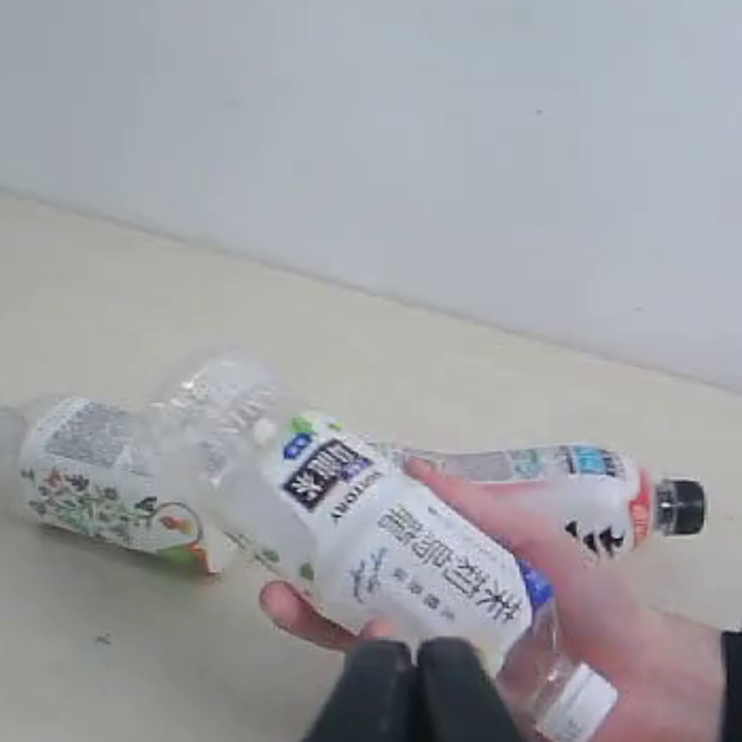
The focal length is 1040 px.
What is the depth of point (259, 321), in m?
0.766
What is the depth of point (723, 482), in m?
0.656
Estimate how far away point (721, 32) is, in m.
0.605
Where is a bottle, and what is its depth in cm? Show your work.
Pixel: (272, 467)
Opposite edges: (334, 619), (430, 493)
Span in the image = √((430 - 334)² + (619 - 493)²) = 158 px
Real span ≈ 5.1 cm
Distance from the camera = focal length · real span / span in the image = 1040 · 5.1 / 158 = 33.6 cm
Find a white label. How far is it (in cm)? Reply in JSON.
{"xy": [87, 488], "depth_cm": 54.1}
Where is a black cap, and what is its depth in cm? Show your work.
Pixel: (692, 503)
Opposite edges: (687, 480), (687, 535)
Span in the image = 535 - 480 = 55 px
Real span ≈ 3.0 cm
Distance from the camera = focal length · real span / span in the image = 1040 · 3.0 / 55 = 56.7 cm
